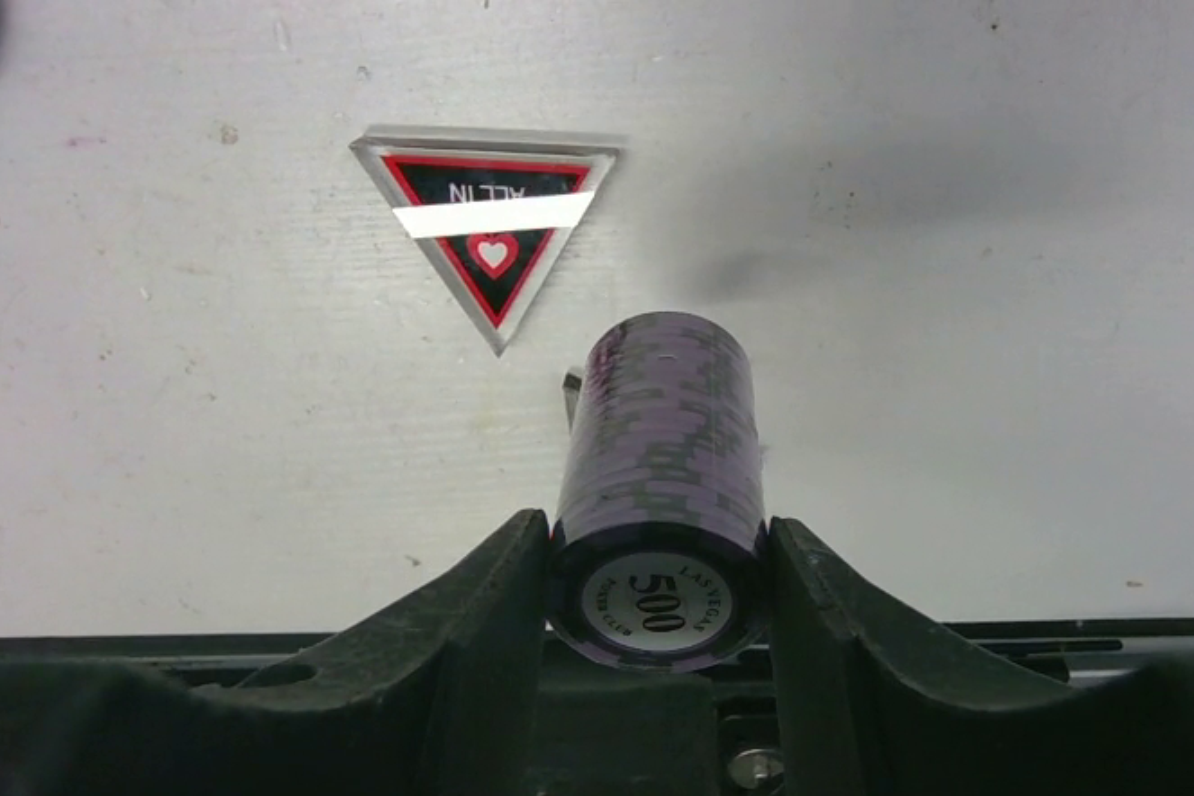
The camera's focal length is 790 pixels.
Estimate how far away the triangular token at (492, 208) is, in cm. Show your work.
Real size ≈ 6.0 cm
Edges: (366, 135), (561, 249)
Apparent size = √((561 - 366)² + (249 - 135)²) = 226 px
Depth = focal length × real size / apparent size = 790 × 6.0 / 226 = 21.0 cm
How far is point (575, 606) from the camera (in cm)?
13.4
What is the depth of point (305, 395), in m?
0.257
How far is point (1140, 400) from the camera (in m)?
0.249
